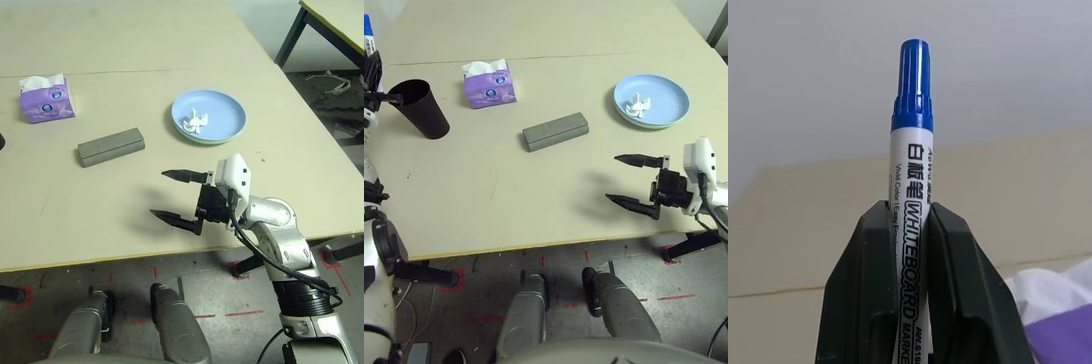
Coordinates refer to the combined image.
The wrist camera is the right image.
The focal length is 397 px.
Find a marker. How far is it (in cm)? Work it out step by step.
Pixel: (910, 205)
Endpoints: (890, 210), (929, 210)
Size in pixels = 929 - 890 = 39 px
Real size ≈ 1.2 cm
Distance = focal length × real size / size in pixels = 397 × 1.2 / 39 = 12.2 cm
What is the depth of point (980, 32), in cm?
83.9
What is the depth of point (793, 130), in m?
0.92
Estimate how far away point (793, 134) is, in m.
0.93
